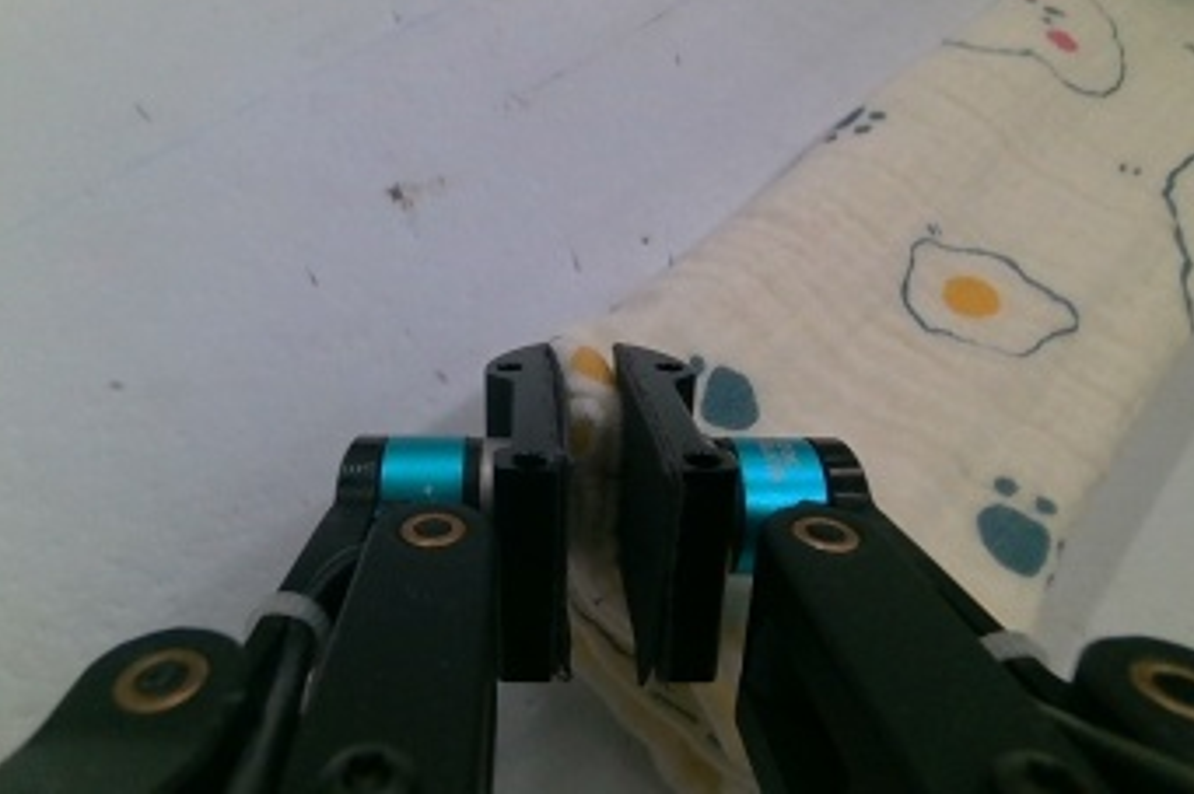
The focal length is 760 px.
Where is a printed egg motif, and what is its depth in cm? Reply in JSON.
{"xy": [975, 299], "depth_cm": 13.7}
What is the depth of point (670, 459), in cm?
7.9
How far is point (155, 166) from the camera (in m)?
0.155
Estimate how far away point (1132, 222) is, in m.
0.161
